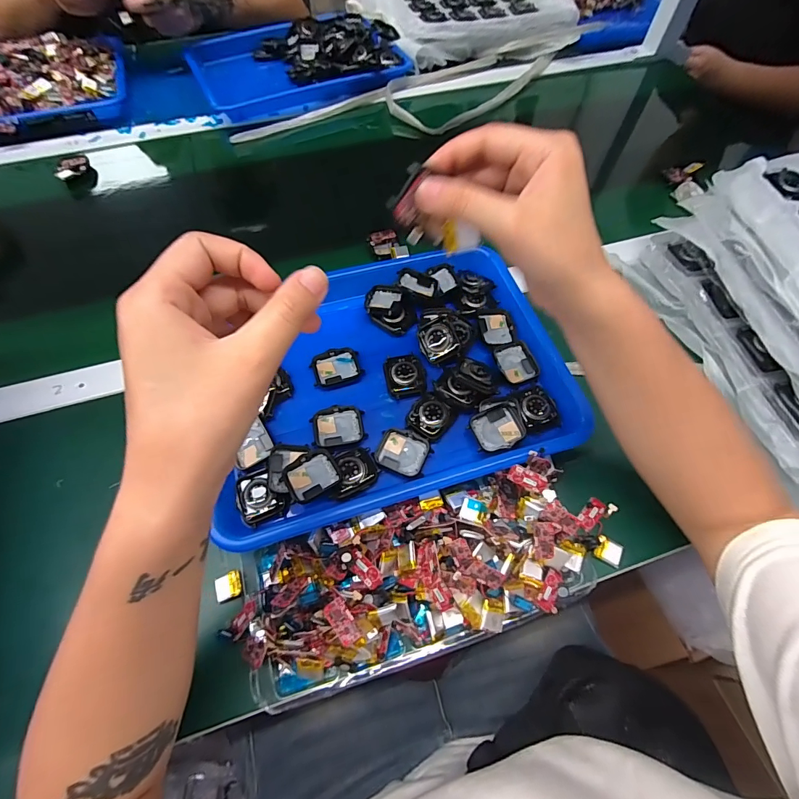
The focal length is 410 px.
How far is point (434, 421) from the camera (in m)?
0.36
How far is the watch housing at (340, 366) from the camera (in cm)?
38.4
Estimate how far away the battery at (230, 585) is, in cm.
31.2
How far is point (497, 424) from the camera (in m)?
0.34
